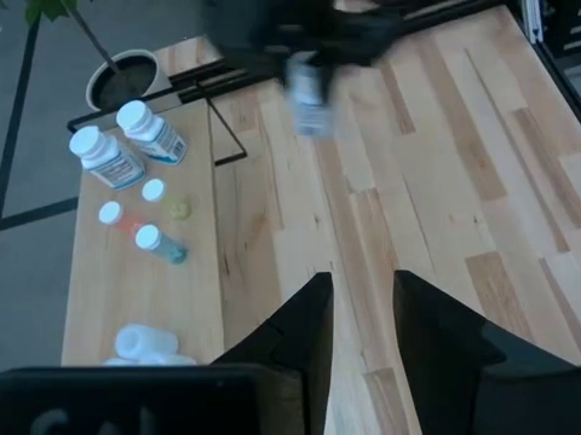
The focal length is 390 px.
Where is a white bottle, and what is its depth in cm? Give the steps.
Pixel: (110, 162)
Opposite edges: (93, 173), (120, 142)
Size in pixels = √((120 - 93)² + (173 - 142)²) = 41 px
Physical size ≈ 5.1 cm
Depth = focal length × physical size / size in pixels = 390 × 5.1 / 41 = 48.5 cm
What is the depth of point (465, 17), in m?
0.722
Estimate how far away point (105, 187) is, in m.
0.533
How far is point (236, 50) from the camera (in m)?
0.290
